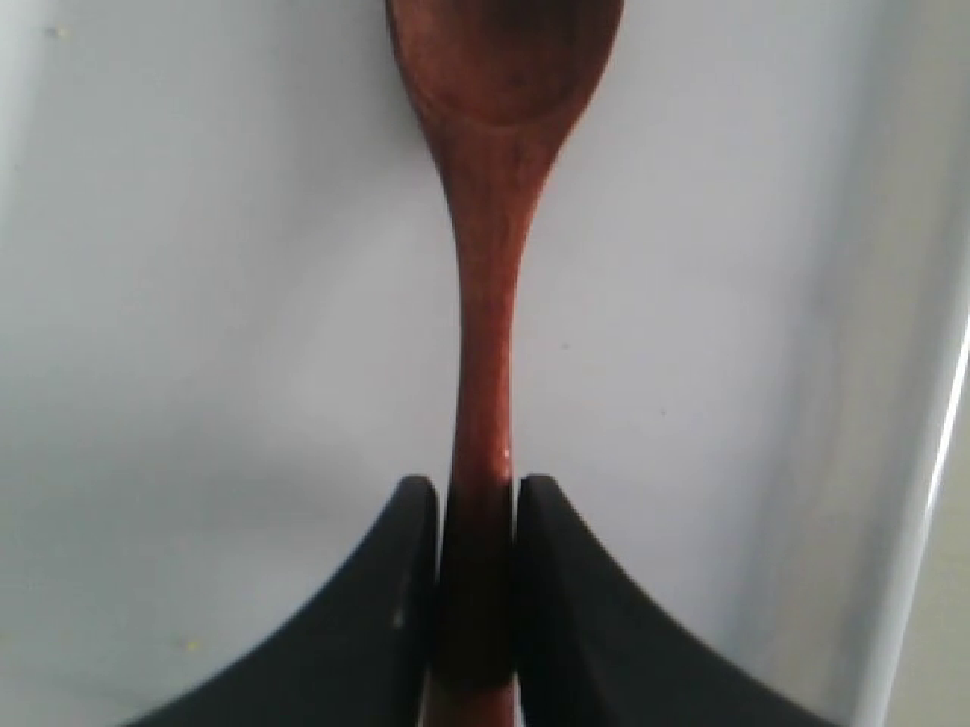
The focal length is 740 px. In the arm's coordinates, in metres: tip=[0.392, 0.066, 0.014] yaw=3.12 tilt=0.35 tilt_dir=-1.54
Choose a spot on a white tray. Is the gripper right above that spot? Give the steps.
White tray: at (231, 311)
Where the gripper would land: (478, 527)
Gap right in the image: about -0.048 m
Gap up in the image: about 0.034 m
Image right, in the arm's axes = (cos(yaw), sin(yaw)) = (cos(3.12), sin(3.12)) = (-1.000, 0.022)
Image up, in the arm's axes = (-sin(yaw), cos(yaw)) = (-0.022, -1.000)
Move = gap right * image right + gap up * image up = -0.048 * (-1.000, 0.022) + 0.034 * (-0.022, -1.000) = (0.047, -0.035) m
New position = tip + move = (0.392, 0.066) + (0.047, -0.035) = (0.439, 0.031) m
Length of the move = sqrt(0.047^2 + (-0.035)^2) = 0.059 m
Lined up (within 0.02 m)? 0.059 >= 0.02, so no
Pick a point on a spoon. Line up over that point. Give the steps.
Spoon: at (500, 74)
Where the gripper would land: (478, 527)
Gap right in the image: about 0.002 m
Gap up in the image: about 0.073 m
Image right, in the arm's axes = (cos(yaw), sin(yaw)) = (cos(3.12), sin(3.12)) = (-1.000, 0.022)
Image up, in the arm's axes = (-sin(yaw), cos(yaw)) = (-0.022, -1.000)
Move = gap right * image right + gap up * image up = 0.002 * (-1.000, 0.022) + 0.073 * (-0.022, -1.000) = (-0.004, -0.073) m
New position = tip + move = (0.392, 0.066) + (-0.004, -0.073) = (0.388, -0.007) m
Length of the move = sqrt((-0.004)^2 + (-0.073)^2) = 0.073 m
Already lined up (within 0.02 m)? 0.073 >= 0.02, so no
